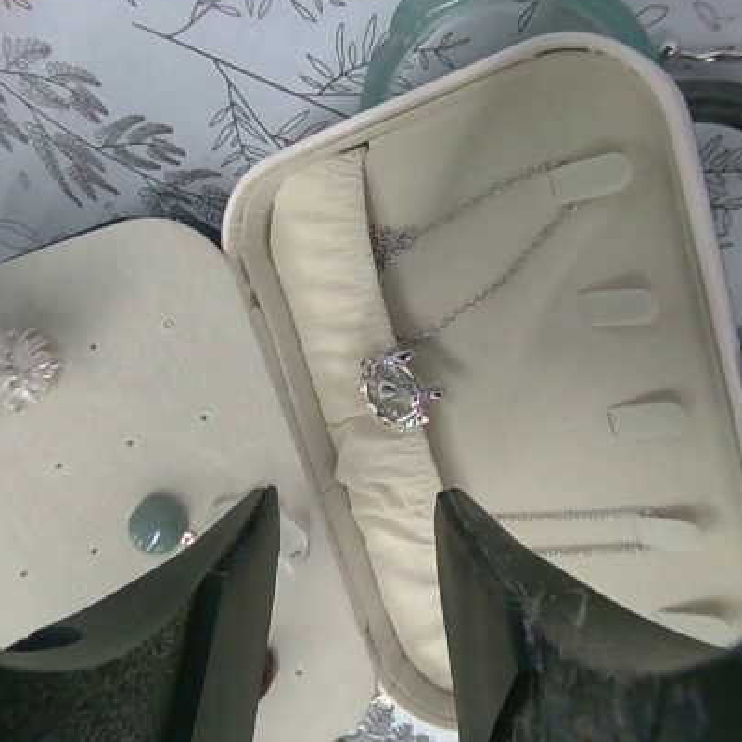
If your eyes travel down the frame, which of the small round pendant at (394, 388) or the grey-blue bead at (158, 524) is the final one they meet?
The grey-blue bead.

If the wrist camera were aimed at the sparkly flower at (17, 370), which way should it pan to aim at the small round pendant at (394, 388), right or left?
Right.

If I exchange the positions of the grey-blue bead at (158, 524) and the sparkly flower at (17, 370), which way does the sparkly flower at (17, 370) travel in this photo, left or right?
Right.

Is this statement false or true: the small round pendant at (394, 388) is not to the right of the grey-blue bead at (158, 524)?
False.

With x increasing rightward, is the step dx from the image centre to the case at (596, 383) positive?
Yes.

